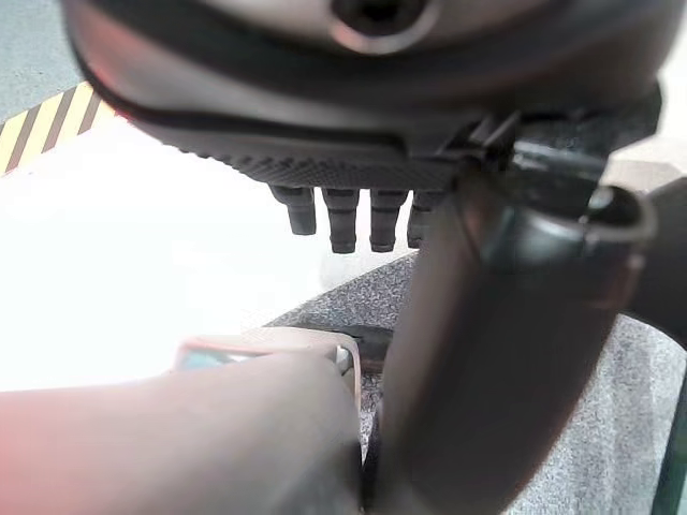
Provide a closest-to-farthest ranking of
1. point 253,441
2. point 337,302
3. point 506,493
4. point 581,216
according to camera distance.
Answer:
point 581,216 < point 506,493 < point 253,441 < point 337,302

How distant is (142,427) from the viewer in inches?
3.91

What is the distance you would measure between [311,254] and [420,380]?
462mm

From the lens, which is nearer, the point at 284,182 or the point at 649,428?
the point at 284,182

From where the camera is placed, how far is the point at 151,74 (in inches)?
1.96

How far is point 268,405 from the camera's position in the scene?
123 millimetres

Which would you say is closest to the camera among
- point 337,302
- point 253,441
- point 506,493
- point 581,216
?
point 581,216

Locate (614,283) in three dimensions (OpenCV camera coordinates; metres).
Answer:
(0.043, 0.002, 0.056)

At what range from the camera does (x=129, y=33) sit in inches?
1.78

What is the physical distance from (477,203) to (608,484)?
0.696m

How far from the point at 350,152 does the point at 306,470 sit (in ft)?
0.302

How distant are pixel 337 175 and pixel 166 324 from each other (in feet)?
1.708

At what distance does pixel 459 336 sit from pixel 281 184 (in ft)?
0.187

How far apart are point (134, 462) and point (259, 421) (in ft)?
0.117

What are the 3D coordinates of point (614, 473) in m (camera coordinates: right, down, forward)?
(0.414, 0.331, 0.524)

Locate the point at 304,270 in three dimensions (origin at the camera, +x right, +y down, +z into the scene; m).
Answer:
(-0.088, 0.001, 0.519)

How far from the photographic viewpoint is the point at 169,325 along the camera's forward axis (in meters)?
0.496

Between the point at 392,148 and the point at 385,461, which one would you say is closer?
the point at 392,148

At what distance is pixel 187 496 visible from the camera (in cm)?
8.0

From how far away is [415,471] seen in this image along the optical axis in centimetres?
8.1

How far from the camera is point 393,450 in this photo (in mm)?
84

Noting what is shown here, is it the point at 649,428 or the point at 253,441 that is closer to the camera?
the point at 253,441

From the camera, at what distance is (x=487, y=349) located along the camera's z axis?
0.063 metres
